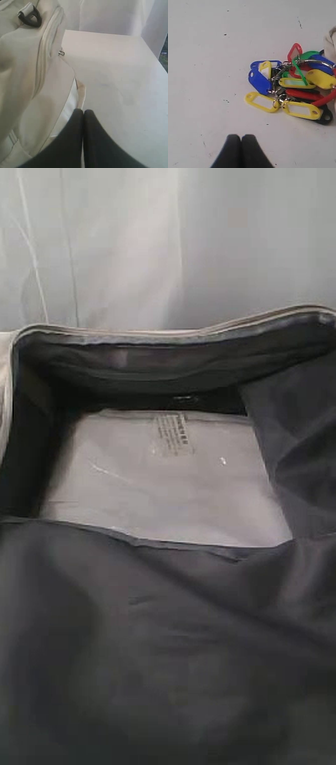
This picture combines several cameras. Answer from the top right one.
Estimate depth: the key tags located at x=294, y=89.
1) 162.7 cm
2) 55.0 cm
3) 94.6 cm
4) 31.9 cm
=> 4) 31.9 cm
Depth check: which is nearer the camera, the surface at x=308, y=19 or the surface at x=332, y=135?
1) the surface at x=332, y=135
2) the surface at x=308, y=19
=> 1) the surface at x=332, y=135
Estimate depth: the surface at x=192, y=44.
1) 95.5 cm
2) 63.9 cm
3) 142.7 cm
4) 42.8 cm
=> 4) 42.8 cm
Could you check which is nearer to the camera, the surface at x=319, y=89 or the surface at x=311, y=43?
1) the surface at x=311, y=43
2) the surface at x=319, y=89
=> 2) the surface at x=319, y=89
